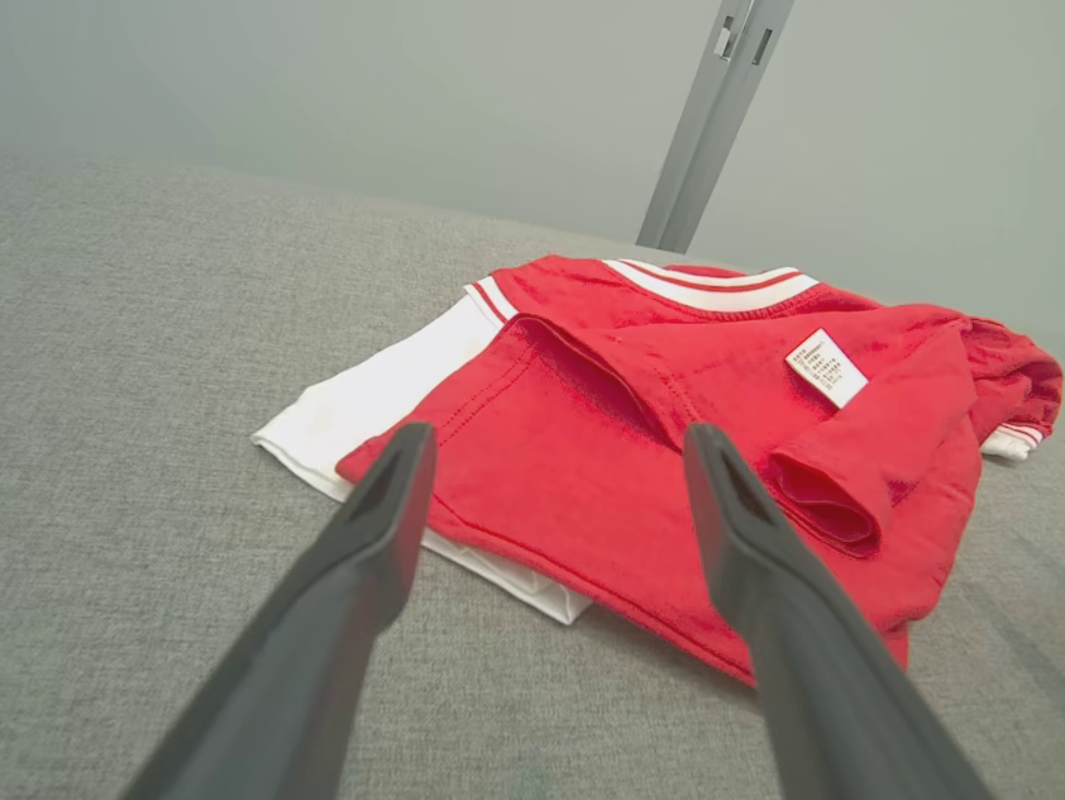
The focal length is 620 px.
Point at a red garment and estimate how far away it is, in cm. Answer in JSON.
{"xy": [638, 348], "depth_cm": 25.5}
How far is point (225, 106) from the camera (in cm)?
60.7
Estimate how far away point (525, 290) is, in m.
0.292
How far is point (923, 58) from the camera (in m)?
0.665
